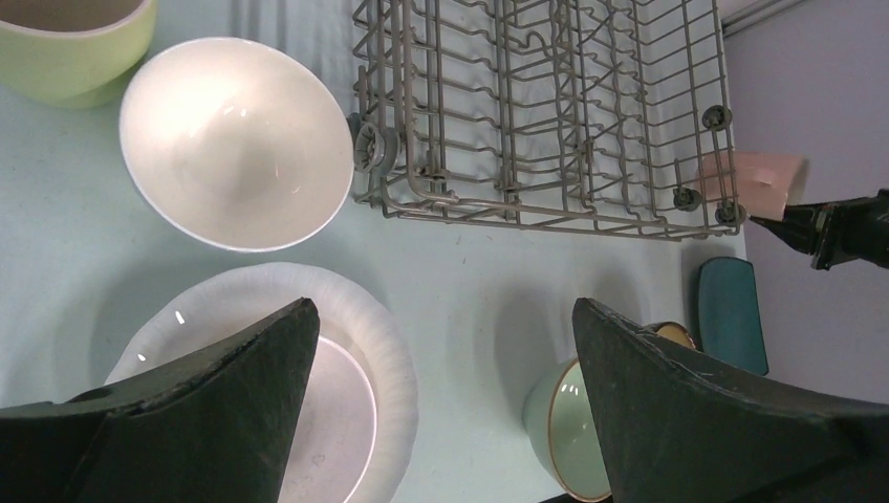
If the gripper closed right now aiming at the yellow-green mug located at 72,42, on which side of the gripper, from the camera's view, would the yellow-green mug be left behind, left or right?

Left

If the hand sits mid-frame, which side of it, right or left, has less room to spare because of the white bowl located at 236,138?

Left

